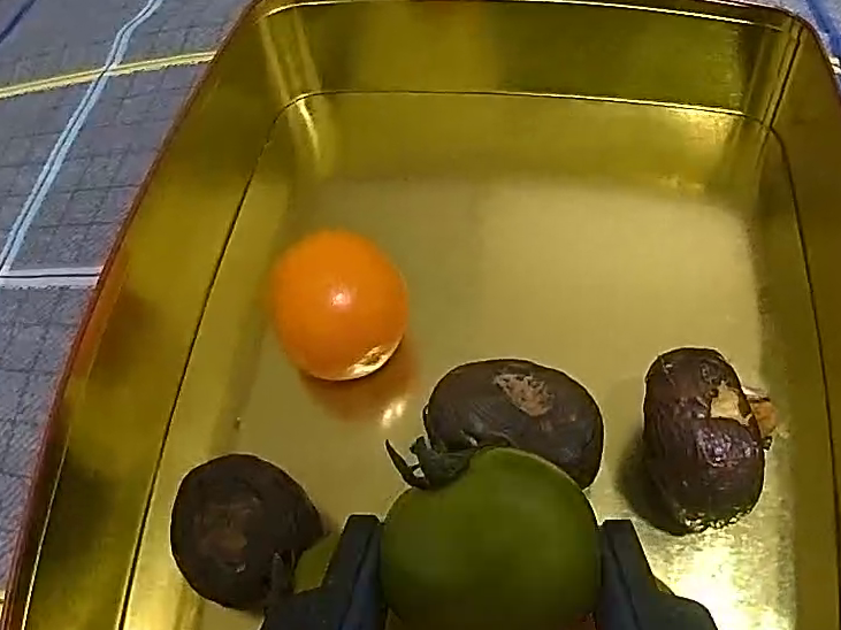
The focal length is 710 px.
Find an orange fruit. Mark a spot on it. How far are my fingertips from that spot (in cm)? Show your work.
Where the fingertips would meet: pixel (483, 535), depth ≈ 13.1 cm
Orange fruit: pixel (333, 287), depth ≈ 16.1 cm
Ahead = object depth − fingertip depth = 16.1 − 13.1 = 3.0 cm
Right of the fingertips ≈ -3.5 cm
Down from the fingertips ≈ -5.0 cm
Straight-line distance = √(ahead² + right² + down²) = √(3.0² + (-3.5)² + (-5.0)²) = 6.8 cm
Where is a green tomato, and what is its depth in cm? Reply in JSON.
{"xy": [486, 558], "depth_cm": 9.9}
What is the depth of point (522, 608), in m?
0.100
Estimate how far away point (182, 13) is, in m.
0.279
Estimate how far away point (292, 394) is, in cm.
18.2
